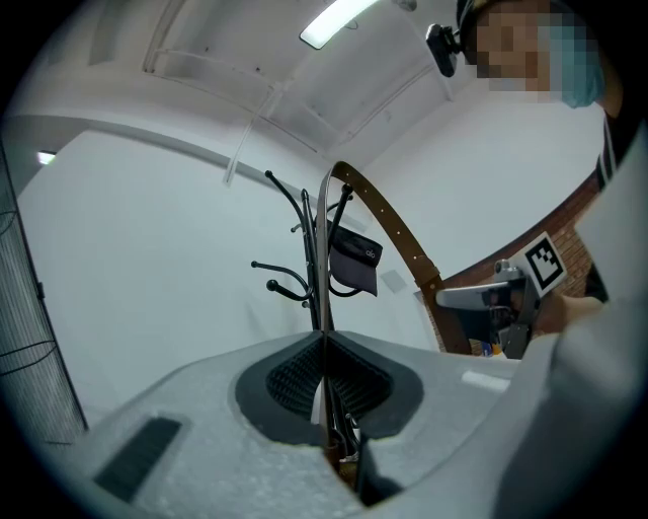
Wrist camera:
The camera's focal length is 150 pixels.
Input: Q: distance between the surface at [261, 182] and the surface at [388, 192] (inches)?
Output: 56.8 inches
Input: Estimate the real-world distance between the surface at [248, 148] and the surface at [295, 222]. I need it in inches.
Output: 25.2 inches
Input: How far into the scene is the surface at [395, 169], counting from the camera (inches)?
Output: 65.8 inches
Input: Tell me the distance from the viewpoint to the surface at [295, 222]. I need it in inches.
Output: 34.9 inches
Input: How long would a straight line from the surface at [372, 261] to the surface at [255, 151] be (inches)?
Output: 43.3 inches
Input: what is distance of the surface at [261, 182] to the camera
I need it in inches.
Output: 33.7 inches
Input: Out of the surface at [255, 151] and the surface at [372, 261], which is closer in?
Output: the surface at [372, 261]
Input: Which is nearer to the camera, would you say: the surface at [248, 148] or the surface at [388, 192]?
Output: the surface at [248, 148]
